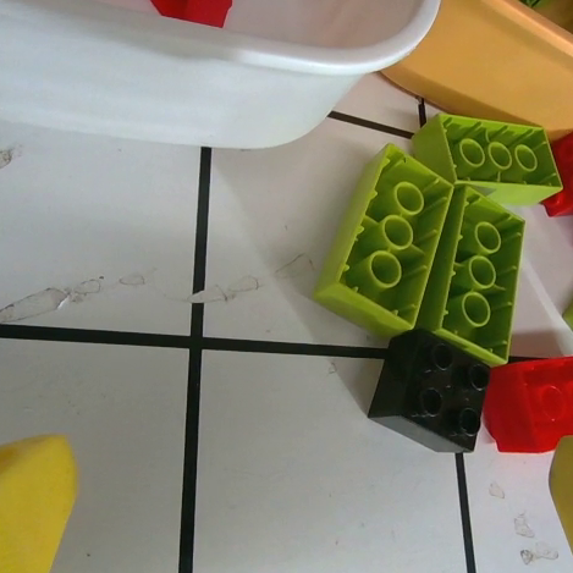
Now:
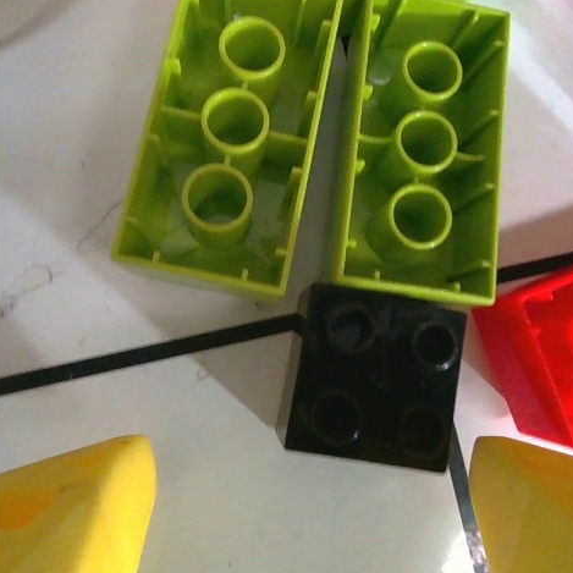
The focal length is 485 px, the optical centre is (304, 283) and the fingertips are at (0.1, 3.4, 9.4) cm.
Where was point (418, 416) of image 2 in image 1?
[469, 413]
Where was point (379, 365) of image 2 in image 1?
[453, 380]
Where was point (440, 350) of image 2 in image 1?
[481, 380]
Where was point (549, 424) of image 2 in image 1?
[524, 440]
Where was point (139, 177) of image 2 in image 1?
[352, 246]
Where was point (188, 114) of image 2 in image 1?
[373, 221]
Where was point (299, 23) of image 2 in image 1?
[426, 194]
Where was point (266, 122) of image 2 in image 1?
[411, 238]
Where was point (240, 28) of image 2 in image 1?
[405, 186]
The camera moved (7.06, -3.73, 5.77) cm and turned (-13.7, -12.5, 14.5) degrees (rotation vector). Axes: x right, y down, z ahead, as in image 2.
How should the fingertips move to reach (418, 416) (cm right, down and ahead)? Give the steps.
Same point in image 1: (469, 413)
Lens distortion: small
With the camera's turn undone = (469, 413) rotated by (13.7, 12.5, -14.5) degrees = (608, 240)
Disparity in x = 608 - 418 = 190 px
Pixels from centre = 608 - 304 = 304 px
Depth = (focal length · move right - pixels from centre · move ahead) / disparity = (485 · 7.06 - 304 · 5.77) / 190 = (3424.1 - 1754.08) / 190 = 1670.02 / 190 = 8.8 cm
Right of the camera = (x - centre x) · depth / focal length = (418 - 304) · 8.8 / 485 = 2.1 cm
Down from the camera = (y - centre y) · depth / focal length = (416 - 283) · 8.8 / 485 = 2.4 cm
From the fingertips = (right, down, depth) - fingertips = (2.1, 2.4, 8.8) - (0.1, 3.4, 9.4) = (2.0, -1.0, -0.6) cm
Is that point where the fingertips would close? maybe
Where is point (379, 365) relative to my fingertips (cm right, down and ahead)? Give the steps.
Same point in image 1: (453, 380)
Lens distortion: small
With the camera's turn undone = (453, 380) rotated by (13.7, 12.5, -14.5) degrees = (583, 209)
Disparity in x = 583 - 379 = 204 px
Pixels from centre = 583 - 304 = 279 px
Depth = (focal length · move right - pixels from centre · move ahead) / disparity = (485 · 7.06 - 279 · 5.77) / 204 = (3424.1 - 1609.83) / 204 = 1814.27 / 204 = 8.9 cm
Right of the camera = (x - centre x) · depth / focal length = (379 - 304) · 8.9 / 485 = 1.4 cm
Down from the camera = (y - centre y) · depth / focal length = (365 - 283) · 8.9 / 485 = 1.5 cm
From the fingertips = (right, down, depth) - fingertips = (1.4, 1.5, 8.9) - (0.1, 3.4, 9.4) = (1.3, -1.9, -0.5) cm
Is that point where the fingertips would close? no
